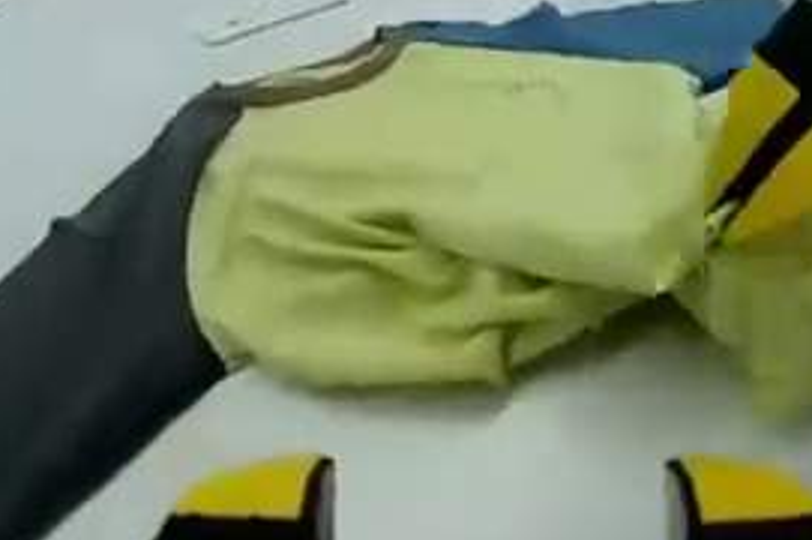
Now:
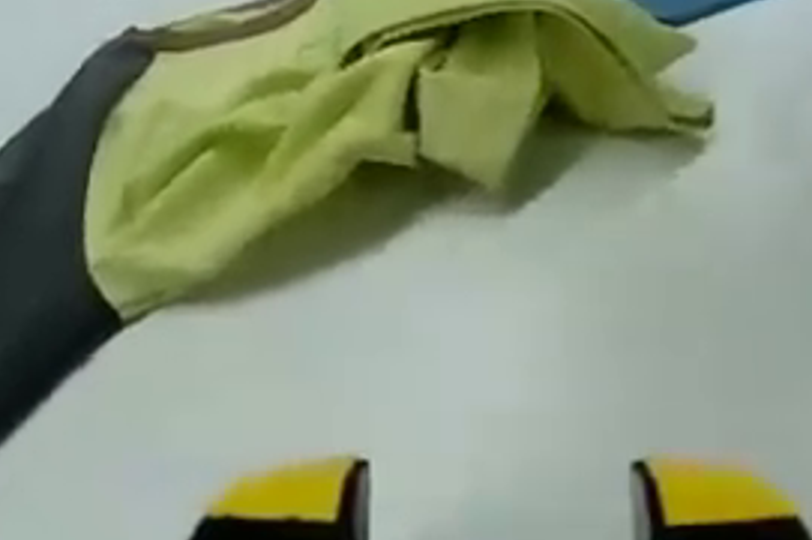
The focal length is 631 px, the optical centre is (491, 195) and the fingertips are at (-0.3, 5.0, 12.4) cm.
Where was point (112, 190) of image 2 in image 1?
[210, 246]
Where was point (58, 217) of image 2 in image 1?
[155, 270]
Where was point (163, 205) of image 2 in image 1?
[258, 264]
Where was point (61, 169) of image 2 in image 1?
[157, 222]
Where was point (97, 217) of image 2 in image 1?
[198, 271]
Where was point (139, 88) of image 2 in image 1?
[229, 145]
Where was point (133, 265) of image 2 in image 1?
[234, 320]
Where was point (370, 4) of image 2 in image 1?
[449, 62]
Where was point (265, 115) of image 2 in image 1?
[352, 178]
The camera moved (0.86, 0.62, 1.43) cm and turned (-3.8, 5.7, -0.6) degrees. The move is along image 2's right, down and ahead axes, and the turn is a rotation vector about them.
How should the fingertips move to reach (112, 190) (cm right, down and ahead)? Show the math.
In image 1: (210, 246)
Lens distortion: too large to triangulate
Estimated depth ≈ 21.9 cm
Right of the camera ≈ -15.2 cm
Down from the camera ≈ -0.2 cm
From the fingertips = (right, down, depth) - fingertips = (-15.2, -0.2, 21.9) - (-0.3, 5.0, 12.4) = (-14.9, -5.2, 9.5) cm
Would closing now pinch that exact spot? no
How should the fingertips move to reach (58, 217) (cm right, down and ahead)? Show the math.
In image 1: (155, 270)
Lens distortion: too large to triangulate
Estimated depth ≈ 20.8 cm
Right of the camera ≈ -17.3 cm
Down from the camera ≈ 0.9 cm
From the fingertips = (right, down, depth) - fingertips = (-17.3, 0.9, 20.8) - (-0.3, 5.0, 12.4) = (-17.0, -4.1, 8.4) cm
Would closing now pinch that exact spot? no
